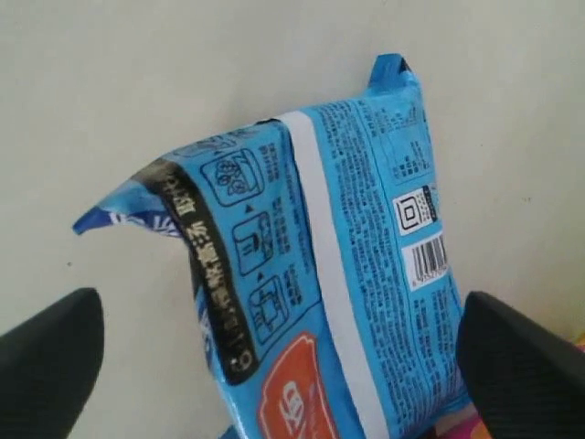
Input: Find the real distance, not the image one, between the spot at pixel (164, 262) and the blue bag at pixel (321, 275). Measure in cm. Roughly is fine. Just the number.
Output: 7
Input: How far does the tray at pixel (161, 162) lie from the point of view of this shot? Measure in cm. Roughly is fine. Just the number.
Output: tray not visible
